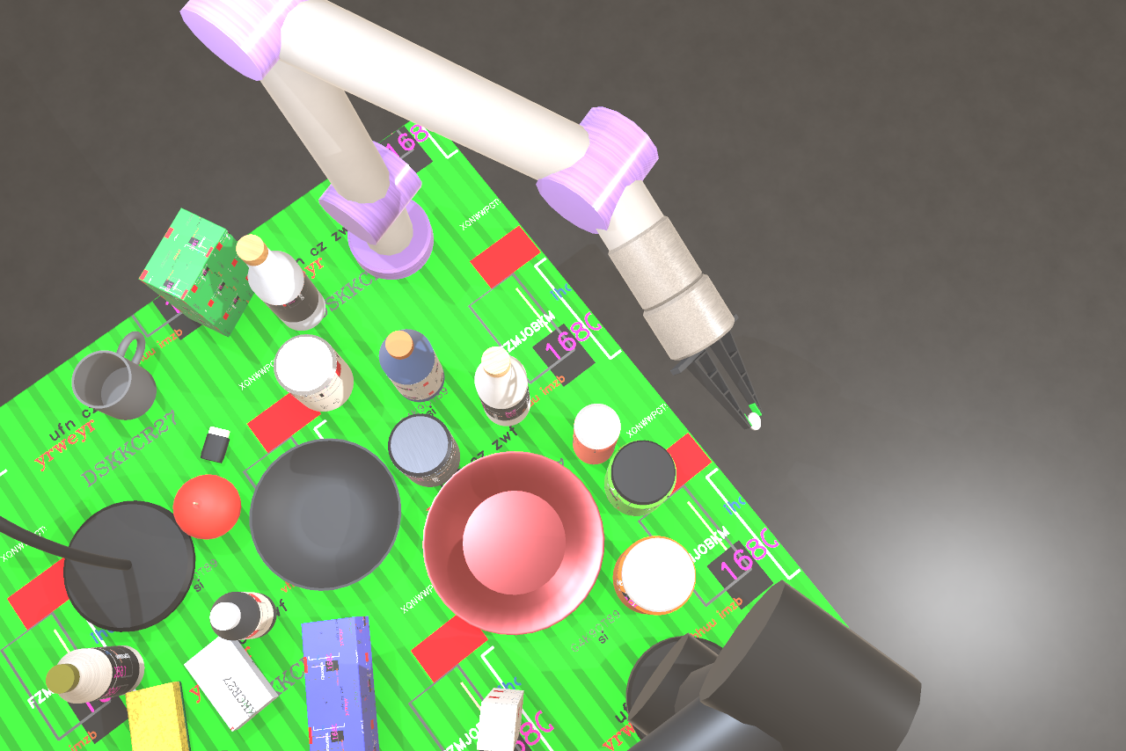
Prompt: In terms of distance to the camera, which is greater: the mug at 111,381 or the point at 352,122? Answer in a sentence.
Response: Of the two, the mug at 111,381 and the point at 352,122, the farther is the mug at 111,381.

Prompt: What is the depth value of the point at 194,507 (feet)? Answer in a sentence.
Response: The depth of the point at 194,507 is 4.0 ft.

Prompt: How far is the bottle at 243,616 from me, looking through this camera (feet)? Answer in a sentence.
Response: The z-distance from the camera to the bottle at 243,616 is 3.8 ft.

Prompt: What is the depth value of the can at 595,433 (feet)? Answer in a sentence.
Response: Measured from the camera, the can at 595,433 is 3.8 ft away.

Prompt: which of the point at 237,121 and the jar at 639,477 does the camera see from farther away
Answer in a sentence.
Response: Looking at the point at 237,121 and the jar at 639,477, the one further back is the point at 237,121.

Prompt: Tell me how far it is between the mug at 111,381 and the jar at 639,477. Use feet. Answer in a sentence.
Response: The distance of the mug at 111,381 from the jar at 639,477 is about 2.2 ft.

